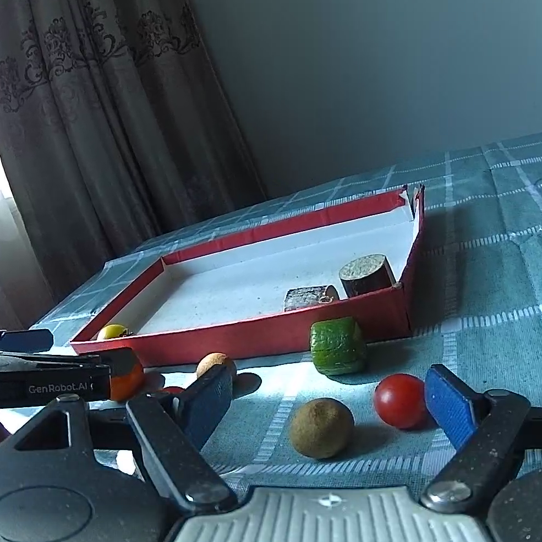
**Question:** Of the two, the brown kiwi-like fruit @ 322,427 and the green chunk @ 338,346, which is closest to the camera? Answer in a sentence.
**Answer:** The nearer to the camera, of the brown kiwi-like fruit @ 322,427 and the green chunk @ 338,346, is the brown kiwi-like fruit.

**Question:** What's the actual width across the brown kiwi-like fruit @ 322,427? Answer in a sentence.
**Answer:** The real width of the brown kiwi-like fruit @ 322,427 is roughly 2.9 centimeters.

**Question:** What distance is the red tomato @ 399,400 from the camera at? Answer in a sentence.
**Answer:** The red tomato @ 399,400 lies at roughly 17.0 centimeters from the camera.

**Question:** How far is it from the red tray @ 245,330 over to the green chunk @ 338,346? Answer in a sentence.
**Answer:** The red tray @ 245,330 and the green chunk @ 338,346 are 7.4 centimeters apart.

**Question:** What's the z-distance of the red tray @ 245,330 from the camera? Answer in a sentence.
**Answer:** From the lens, the red tray @ 245,330 is about 26.0 centimeters away.

